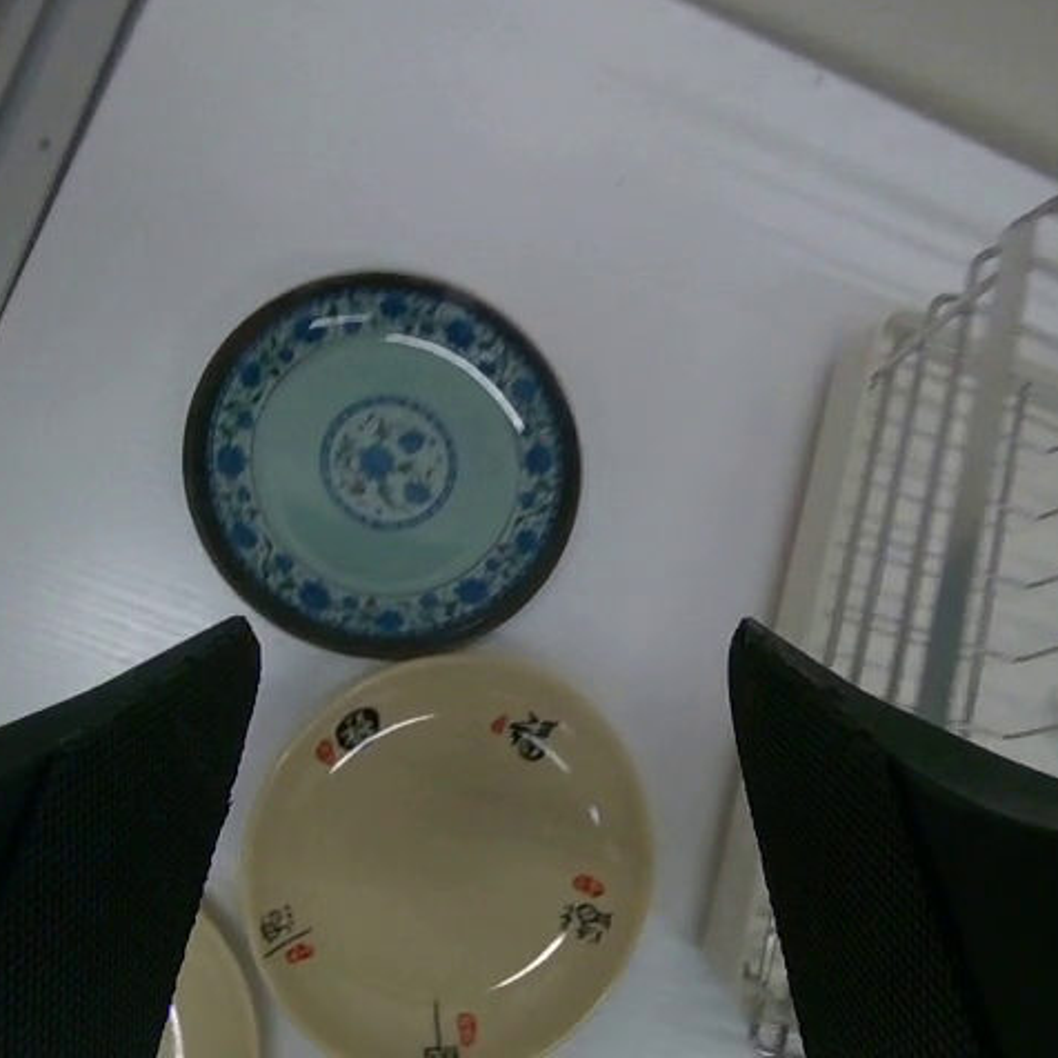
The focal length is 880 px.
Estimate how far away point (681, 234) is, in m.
0.394
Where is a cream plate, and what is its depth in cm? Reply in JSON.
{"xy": [445, 879], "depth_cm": 32.7}
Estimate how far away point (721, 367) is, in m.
0.389
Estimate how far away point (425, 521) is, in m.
0.344
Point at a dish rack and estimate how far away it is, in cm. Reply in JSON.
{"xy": [1014, 559], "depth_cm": 38.7}
